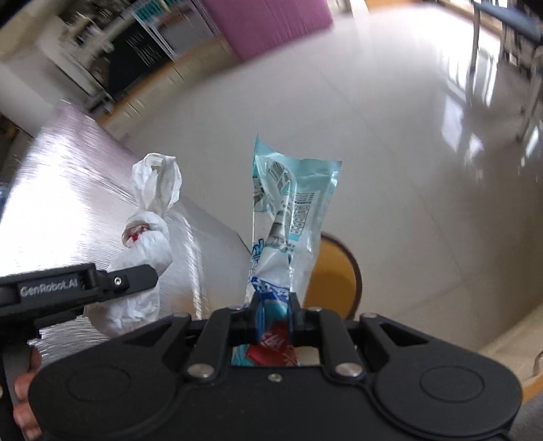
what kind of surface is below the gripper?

it's a smooth, shiny, pale grey surface that reflects the light.

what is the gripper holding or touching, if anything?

a crumpled, printed plastic wrapper

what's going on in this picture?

a black gripper reaches out over a pale glossy surface with a crumpled clear and blue printed wrapper at its tip, next to a twisted white plastic bag and a round tan object.

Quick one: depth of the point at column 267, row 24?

1.18 meters.

